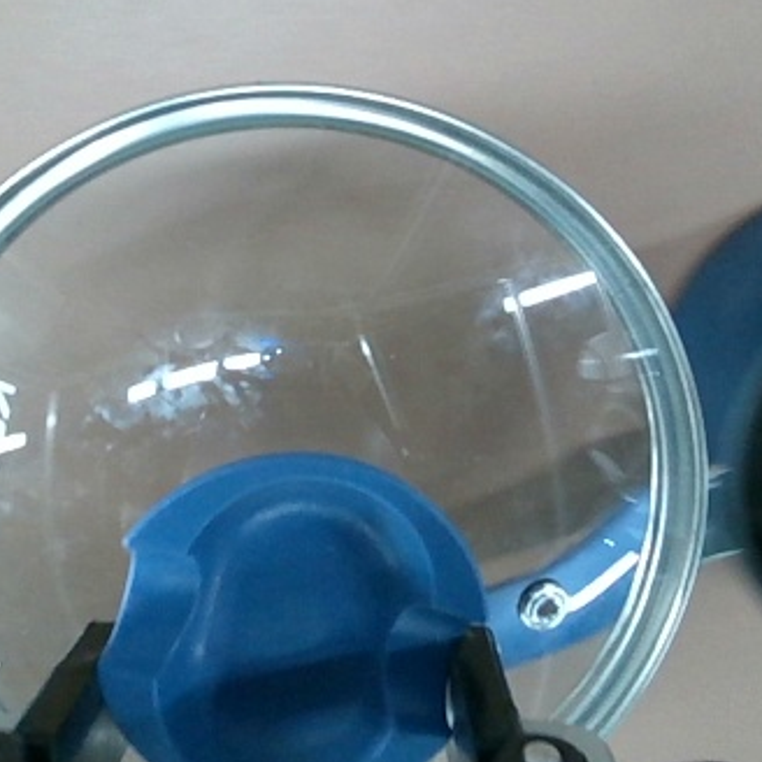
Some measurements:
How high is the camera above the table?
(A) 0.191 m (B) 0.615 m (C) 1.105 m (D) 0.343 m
D
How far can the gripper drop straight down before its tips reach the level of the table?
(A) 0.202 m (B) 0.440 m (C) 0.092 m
A
